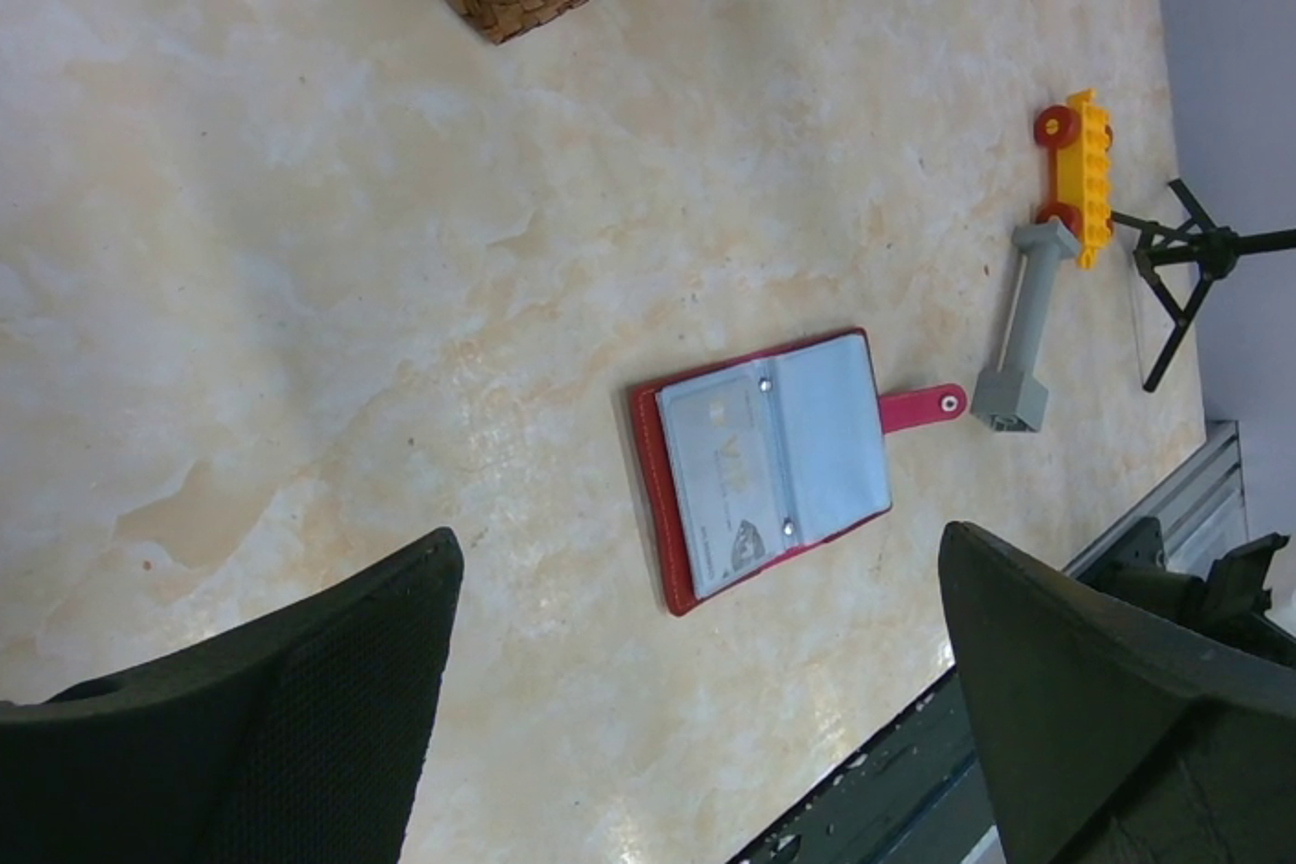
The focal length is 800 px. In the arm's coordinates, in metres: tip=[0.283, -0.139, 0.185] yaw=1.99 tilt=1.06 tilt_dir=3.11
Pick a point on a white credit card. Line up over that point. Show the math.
White credit card: at (716, 417)
Where the gripper would land: (413, 507)
Gap right in the image ~ 0.133 m
Gap up in the image ~ 0.037 m
Image right, in the arm's axes = (cos(yaw), sin(yaw)) = (cos(1.99), sin(1.99)) = (-0.407, 0.913)
Image up, in the arm's axes = (-sin(yaw), cos(yaw)) = (-0.913, -0.407)
Move = gap right * image right + gap up * image up = 0.133 * (-0.407, 0.913) + 0.037 * (-0.913, -0.407) = (-0.088, 0.106) m
Target = tip + move = (0.283, -0.139) + (-0.088, 0.106) = (0.195, -0.033) m
Distance to move = sqrt((-0.088)**2 + 0.106**2) = 0.138 m
Lined up already (within 0.02 m)? 0.138 >= 0.02, so no
